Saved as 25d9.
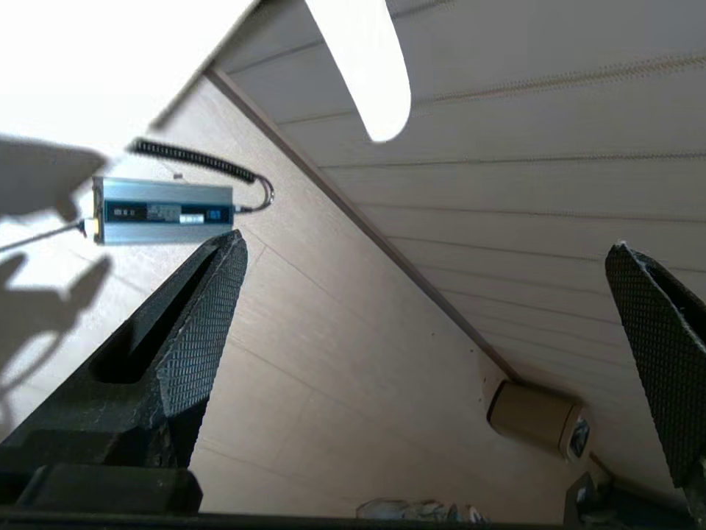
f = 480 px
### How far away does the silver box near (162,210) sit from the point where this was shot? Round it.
33 in

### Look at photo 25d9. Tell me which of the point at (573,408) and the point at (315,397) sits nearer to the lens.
the point at (315,397)

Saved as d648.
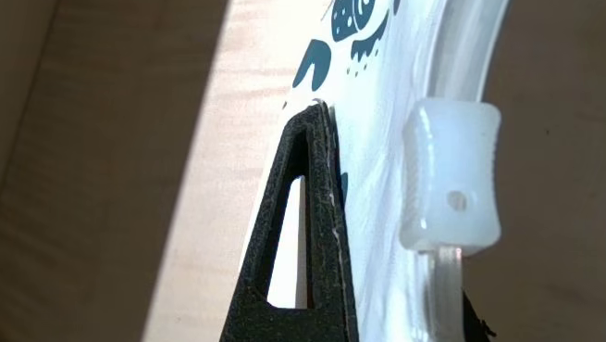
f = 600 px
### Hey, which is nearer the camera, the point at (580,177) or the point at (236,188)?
the point at (580,177)

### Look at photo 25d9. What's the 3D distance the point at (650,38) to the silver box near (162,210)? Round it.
29 in

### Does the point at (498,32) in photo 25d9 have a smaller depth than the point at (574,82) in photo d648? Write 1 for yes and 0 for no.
0

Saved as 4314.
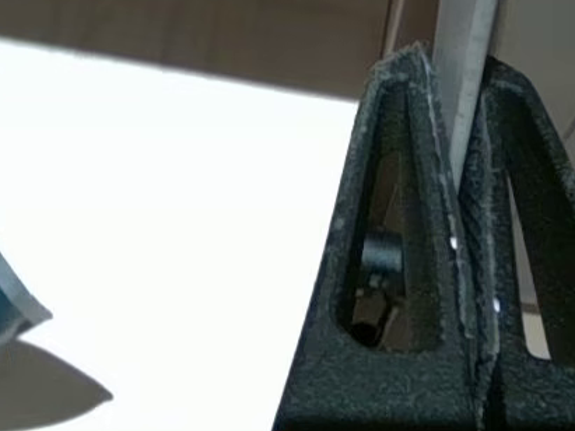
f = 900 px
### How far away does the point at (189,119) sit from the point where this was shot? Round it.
15 in

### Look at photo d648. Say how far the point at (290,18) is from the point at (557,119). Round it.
5 in

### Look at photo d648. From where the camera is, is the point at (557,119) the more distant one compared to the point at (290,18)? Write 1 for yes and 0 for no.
0

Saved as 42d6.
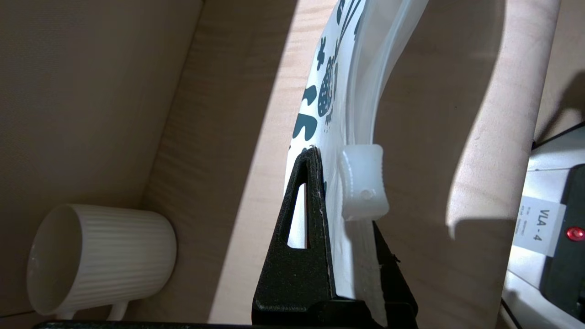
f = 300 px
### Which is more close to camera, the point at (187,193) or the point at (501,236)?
the point at (501,236)

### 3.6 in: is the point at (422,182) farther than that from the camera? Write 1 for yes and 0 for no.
1

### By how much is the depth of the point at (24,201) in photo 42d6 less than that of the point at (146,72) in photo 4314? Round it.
5 in

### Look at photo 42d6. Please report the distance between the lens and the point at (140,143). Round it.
13 in

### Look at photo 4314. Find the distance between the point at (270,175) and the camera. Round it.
15 in

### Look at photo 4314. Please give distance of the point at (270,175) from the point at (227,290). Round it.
2 in

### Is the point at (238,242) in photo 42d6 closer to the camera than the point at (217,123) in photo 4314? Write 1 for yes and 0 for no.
1

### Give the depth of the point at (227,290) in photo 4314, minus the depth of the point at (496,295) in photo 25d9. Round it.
-29 in

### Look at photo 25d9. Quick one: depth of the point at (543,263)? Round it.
33 in

